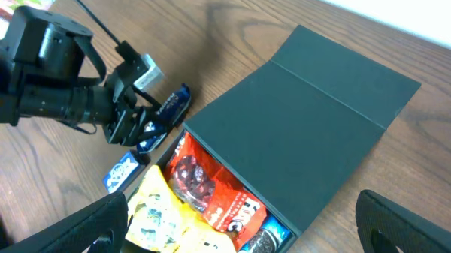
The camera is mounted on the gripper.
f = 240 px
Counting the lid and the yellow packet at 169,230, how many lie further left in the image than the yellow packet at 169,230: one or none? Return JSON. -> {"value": "none"}
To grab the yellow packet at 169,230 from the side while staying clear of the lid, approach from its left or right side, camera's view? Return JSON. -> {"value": "left"}
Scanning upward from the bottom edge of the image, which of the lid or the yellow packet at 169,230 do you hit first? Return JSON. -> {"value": "the yellow packet"}
